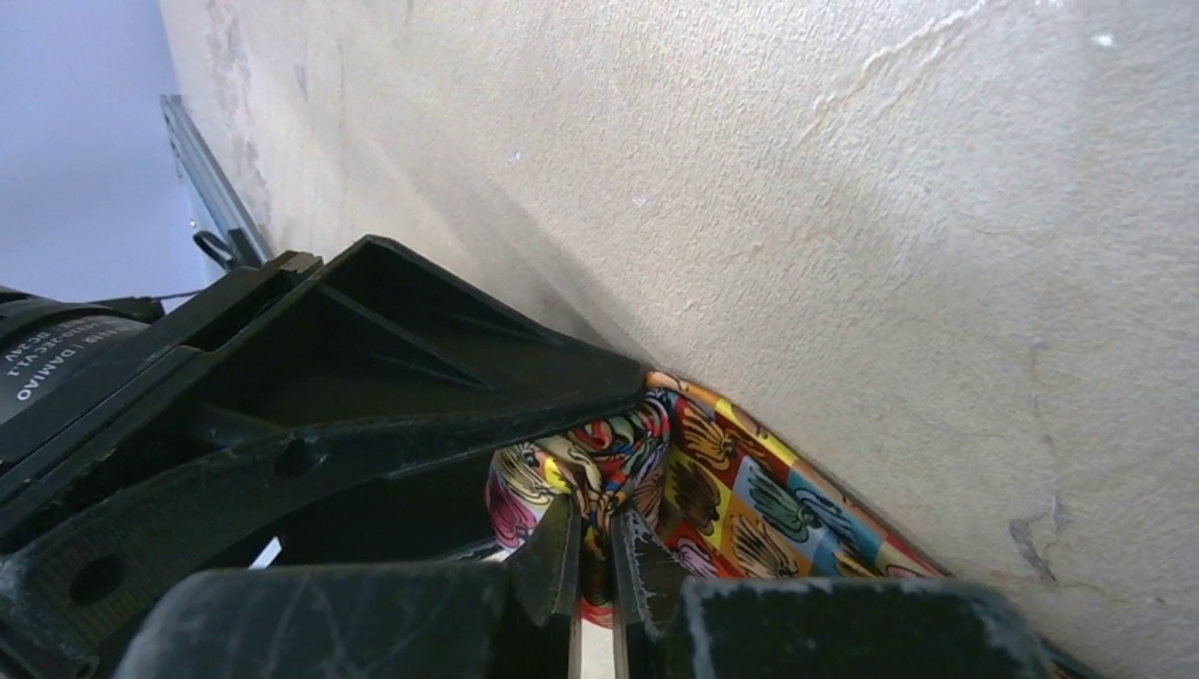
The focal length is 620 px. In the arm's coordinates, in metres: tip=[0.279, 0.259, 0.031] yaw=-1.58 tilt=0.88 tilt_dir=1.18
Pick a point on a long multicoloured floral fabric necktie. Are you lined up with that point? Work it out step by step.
Long multicoloured floral fabric necktie: pixel (751, 515)
Going straight down, the gripper lands at: (658, 465)
Gap right in the picture ≈ 0.028 m
Gap up in the picture ≈ 0.001 m
Picture right, in the arm's axes = (cos(yaw), sin(yaw)) = (cos(-1.58), sin(-1.58)) = (-0.009, -1.000)
Picture up, in the arm's axes = (-sin(yaw), cos(yaw)) = (1.000, -0.009)
Move = gap right × picture right + gap up × picture up = 0.028 × (-0.009, -1.000) + 0.001 × (1.000, -0.009) = (0.001, -0.028) m
Target = tip + move = (0.279, 0.259) + (0.001, -0.028) = (0.280, 0.231) m
Length of the move = √(0.001² + (-0.028)²) = 0.028 m
Lined up (within 0.02 m)? 0.028 ≥ 0.02, so no
